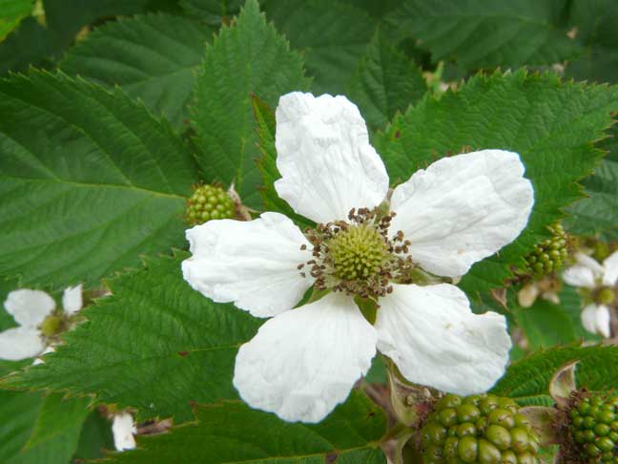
Estimate the camera's range to the white petal near (306,360).

10.9 centimetres

Measure the straight-line distance from the green leaf near (144,59) to the white petal near (306,360).

10.2 centimetres

what is distance of the unripe green blackberry near (548,253) to the camera

15.2 centimetres

the green flower center near (360,255) or the surface at (472,51) nearer to camera

the green flower center near (360,255)

Depth estimate for the white flower near (368,253), please.

11.9 centimetres

